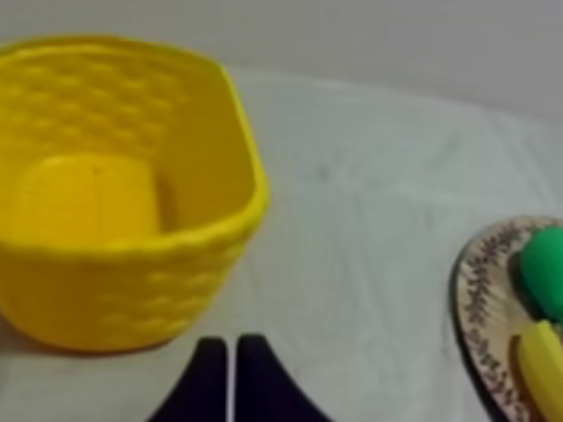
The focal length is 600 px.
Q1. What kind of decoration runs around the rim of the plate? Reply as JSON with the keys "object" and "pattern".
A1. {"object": "plate", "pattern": "dark, leafy-looking print on a pale rim"}

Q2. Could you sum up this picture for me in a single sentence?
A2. A yellow basket sits on a pale surface, with a patterned plate holding a green item and a yellow item partly in view at the right, and dark gripper fingers at the bottom edge.

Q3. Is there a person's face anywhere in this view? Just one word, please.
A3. No

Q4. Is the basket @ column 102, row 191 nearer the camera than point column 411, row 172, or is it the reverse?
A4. the basket @ column 102, row 191

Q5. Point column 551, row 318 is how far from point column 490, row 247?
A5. about 9.0 cm

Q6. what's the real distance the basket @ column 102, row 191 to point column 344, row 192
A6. about 22.0 cm

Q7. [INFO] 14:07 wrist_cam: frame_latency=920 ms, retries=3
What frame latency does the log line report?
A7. 920 ms

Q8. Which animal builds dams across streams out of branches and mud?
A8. The beaver

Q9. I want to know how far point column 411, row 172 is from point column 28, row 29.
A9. about 46.0 cm

